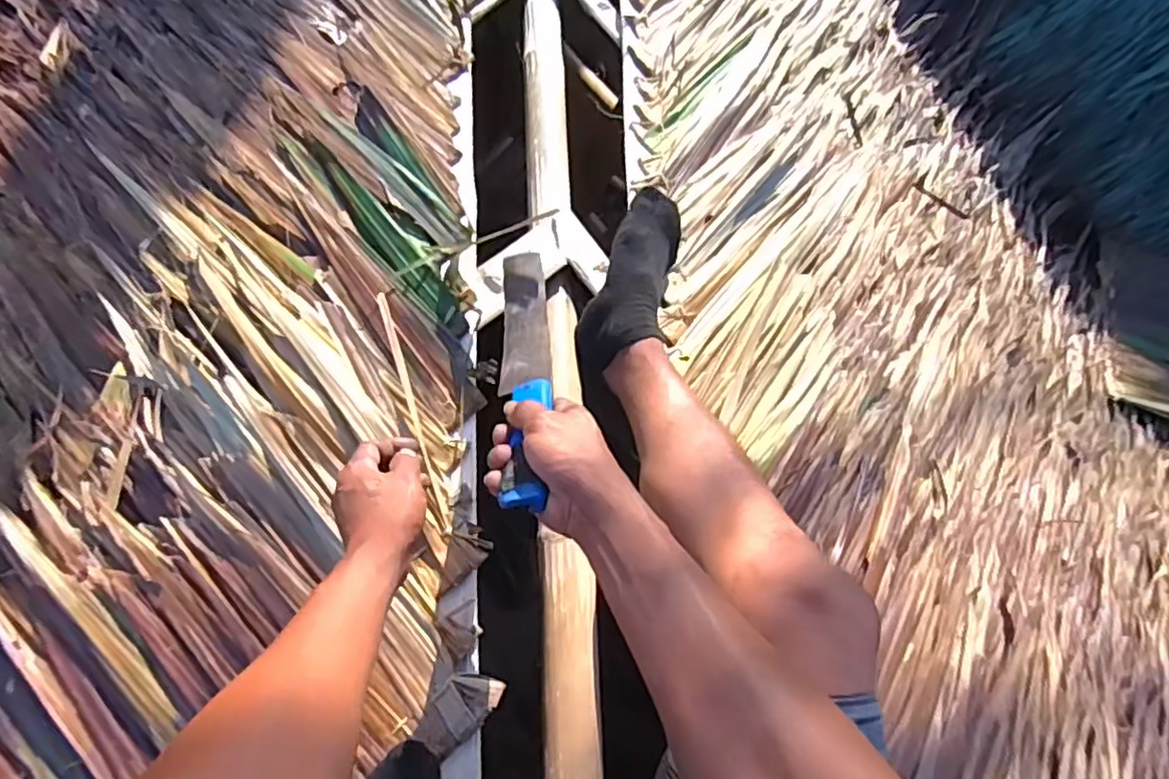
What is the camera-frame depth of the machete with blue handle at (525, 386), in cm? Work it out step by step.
Opposite edges: (525, 253), (525, 510)
Actual span across the line of sight: about 22.6 cm
Span in the image = 510 - 253 = 257 px
Focal length: about 650 px
Distance = focal length * actual span / span in the image = 650 * 22.6 / 257 = 57.2 cm
